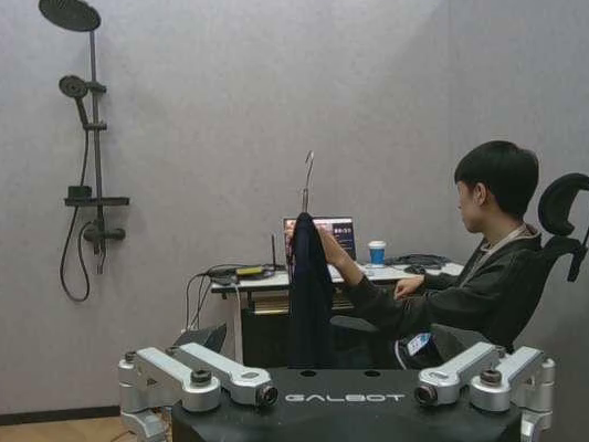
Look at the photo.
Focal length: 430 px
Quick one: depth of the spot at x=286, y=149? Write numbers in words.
two hundred twenty-four centimetres
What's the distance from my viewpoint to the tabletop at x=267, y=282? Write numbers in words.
one hundred seventy-nine centimetres
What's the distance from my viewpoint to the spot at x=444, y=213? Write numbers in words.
two hundred thirty-three centimetres
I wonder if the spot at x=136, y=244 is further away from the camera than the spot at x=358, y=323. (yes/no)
yes
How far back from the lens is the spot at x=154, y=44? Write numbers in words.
two hundred seventeen centimetres
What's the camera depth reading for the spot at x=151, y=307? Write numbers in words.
two hundred twenty centimetres
